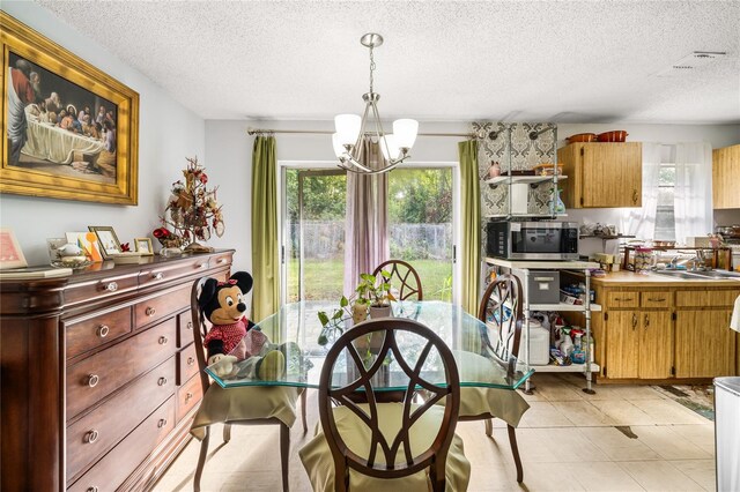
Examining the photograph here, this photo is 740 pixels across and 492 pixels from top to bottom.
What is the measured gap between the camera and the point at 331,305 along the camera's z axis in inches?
106

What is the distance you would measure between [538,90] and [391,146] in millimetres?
1517

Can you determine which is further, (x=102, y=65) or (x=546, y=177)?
(x=546, y=177)

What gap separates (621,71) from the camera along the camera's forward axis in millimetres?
2404

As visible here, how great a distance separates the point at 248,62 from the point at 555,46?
1940mm

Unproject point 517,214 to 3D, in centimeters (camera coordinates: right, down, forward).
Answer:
(138, -30, 325)

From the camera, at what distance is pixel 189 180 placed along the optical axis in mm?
2715

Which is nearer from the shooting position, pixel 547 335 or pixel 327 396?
pixel 327 396

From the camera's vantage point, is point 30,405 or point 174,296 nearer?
point 30,405

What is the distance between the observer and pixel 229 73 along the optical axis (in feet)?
8.04

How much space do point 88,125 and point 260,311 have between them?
203 centimetres

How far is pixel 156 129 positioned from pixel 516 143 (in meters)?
3.27

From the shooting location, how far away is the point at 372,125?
11.2 ft

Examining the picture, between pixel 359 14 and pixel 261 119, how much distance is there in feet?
6.41

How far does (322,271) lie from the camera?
3.67 m

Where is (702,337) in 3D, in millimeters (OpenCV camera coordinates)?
(2725, 754, 2836)

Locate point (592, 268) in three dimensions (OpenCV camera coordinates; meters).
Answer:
(1.86, 0.19, 2.89)

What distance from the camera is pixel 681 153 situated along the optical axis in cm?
352

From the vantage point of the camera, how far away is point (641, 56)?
2197 mm

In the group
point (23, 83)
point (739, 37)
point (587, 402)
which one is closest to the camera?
point (23, 83)

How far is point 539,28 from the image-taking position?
190 centimetres

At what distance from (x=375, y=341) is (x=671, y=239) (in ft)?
11.6

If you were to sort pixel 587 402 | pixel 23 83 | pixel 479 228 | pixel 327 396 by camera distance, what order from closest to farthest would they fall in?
pixel 327 396 → pixel 23 83 → pixel 587 402 → pixel 479 228
